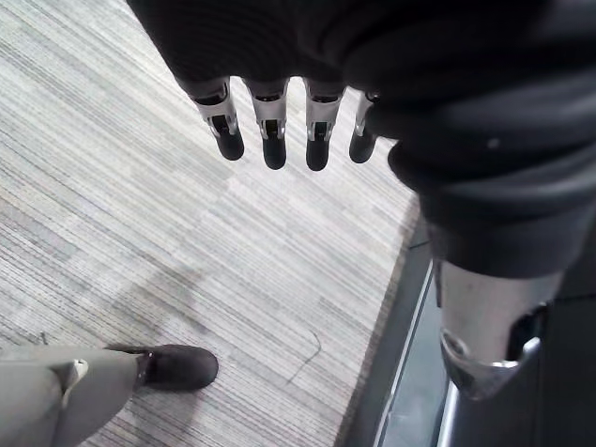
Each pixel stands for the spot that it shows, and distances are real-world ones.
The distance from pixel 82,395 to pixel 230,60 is 28.3 cm.
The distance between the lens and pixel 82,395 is 23.2 cm.
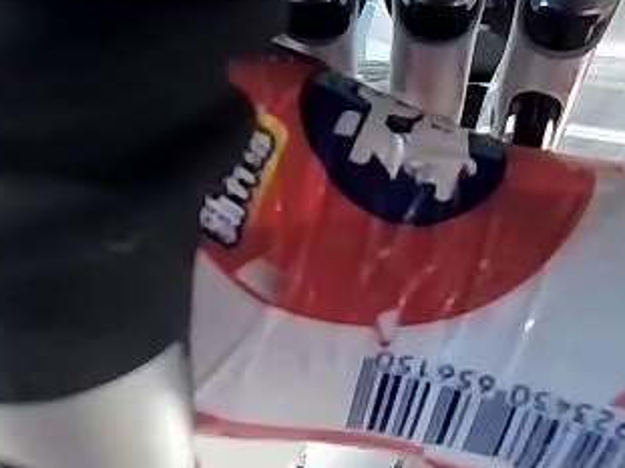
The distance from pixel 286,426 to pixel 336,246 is 2.7 cm.
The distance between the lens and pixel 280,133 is 8.4 cm.
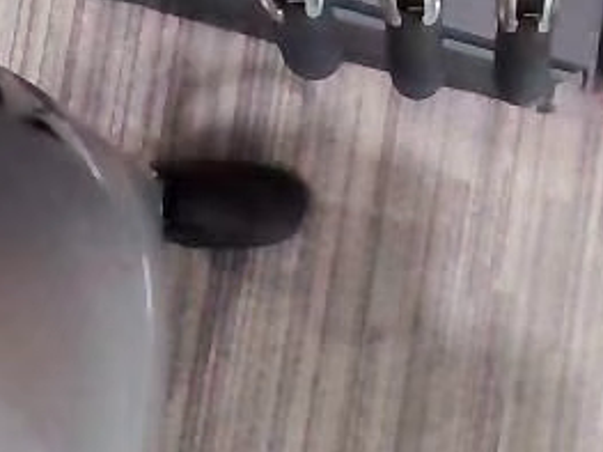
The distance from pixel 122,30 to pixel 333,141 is 17.2 cm.
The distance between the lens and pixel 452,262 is 61.0 cm.
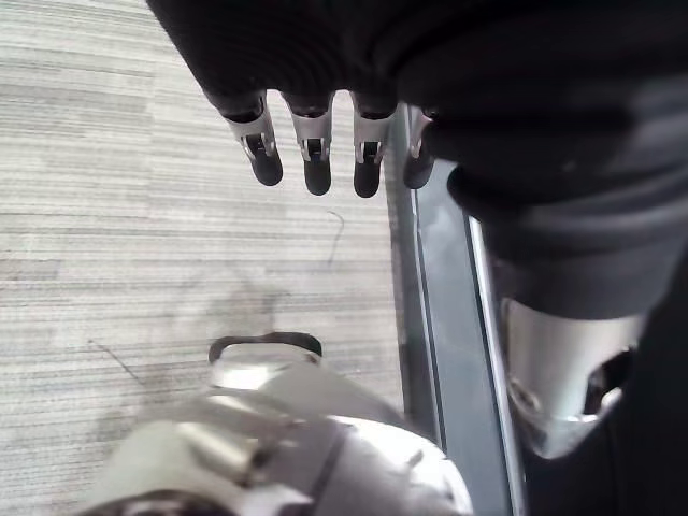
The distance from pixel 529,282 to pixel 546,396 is 3.4 cm.
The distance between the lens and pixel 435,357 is 50.9 cm.
